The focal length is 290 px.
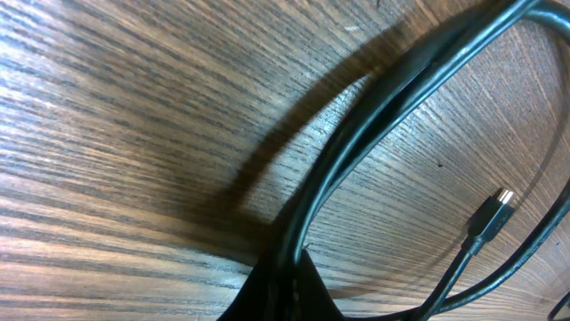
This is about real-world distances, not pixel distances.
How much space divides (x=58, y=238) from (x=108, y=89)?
0.124 ft

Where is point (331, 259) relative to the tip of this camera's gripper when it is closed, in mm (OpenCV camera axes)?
(19, 4, 16)

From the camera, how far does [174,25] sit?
50 mm

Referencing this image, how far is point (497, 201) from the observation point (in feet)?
0.439

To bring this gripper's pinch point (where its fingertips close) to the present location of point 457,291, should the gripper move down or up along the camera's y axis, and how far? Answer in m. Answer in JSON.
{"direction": "down", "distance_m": 0.054}

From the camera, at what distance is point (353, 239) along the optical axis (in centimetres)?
11.0

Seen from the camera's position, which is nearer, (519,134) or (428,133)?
(428,133)

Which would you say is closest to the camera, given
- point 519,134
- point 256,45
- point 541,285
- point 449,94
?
point 256,45

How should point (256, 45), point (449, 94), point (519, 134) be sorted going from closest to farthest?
point (256, 45) → point (449, 94) → point (519, 134)

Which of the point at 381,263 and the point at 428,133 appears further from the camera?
the point at 381,263

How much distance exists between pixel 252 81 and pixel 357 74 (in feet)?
0.085

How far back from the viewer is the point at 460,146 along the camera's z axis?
0.336ft

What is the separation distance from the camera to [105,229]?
0.067 m

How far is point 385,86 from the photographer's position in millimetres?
73

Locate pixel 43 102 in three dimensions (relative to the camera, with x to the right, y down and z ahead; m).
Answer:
(-0.041, -0.010, 0.049)

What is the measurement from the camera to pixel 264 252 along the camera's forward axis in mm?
90

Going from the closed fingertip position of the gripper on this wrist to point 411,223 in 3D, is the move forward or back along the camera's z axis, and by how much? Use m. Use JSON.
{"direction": "forward", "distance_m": 0.024}

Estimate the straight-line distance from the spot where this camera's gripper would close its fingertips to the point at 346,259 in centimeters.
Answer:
3.3

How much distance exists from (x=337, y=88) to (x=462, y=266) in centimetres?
14.2

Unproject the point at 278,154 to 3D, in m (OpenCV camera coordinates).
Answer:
(-0.002, -0.002, 0.074)

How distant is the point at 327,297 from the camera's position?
0.064 meters

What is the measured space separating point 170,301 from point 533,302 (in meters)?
0.417

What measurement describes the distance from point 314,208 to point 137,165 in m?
0.047

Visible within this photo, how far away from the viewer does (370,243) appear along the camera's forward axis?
117 mm

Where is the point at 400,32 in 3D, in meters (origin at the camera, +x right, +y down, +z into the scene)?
(0.027, -0.030, 0.067)
